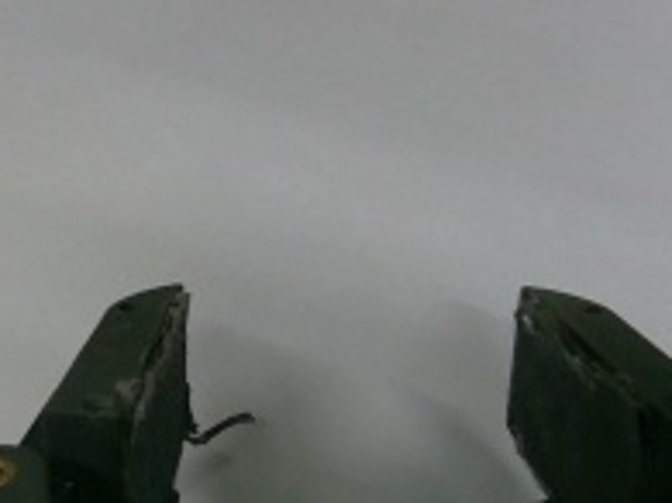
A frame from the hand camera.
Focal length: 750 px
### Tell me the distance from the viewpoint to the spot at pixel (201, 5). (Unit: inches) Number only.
6.9

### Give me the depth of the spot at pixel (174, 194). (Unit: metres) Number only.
0.145

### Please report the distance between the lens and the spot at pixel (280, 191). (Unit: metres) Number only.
0.145

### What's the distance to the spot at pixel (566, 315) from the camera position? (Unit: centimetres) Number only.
9.0

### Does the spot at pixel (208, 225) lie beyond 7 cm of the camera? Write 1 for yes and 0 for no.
1

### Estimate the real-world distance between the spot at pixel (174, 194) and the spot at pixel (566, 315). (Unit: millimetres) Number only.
82

